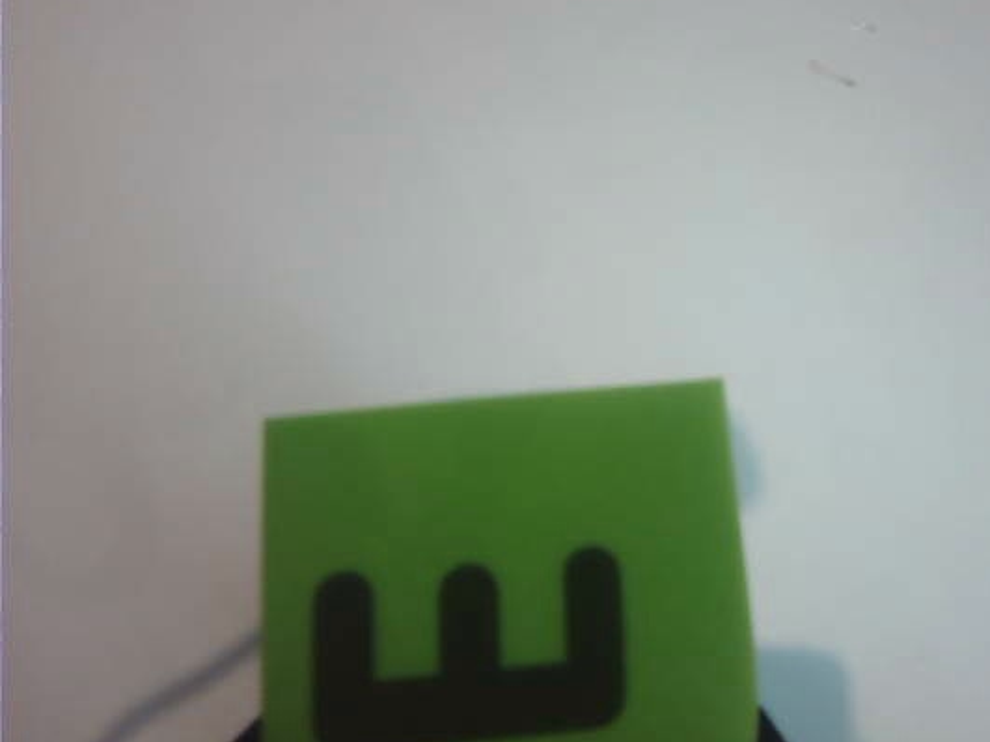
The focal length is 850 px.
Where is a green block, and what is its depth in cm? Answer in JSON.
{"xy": [508, 614], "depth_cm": 8.0}
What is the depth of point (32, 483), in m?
0.198
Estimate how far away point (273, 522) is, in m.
0.082
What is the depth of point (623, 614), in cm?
8.1
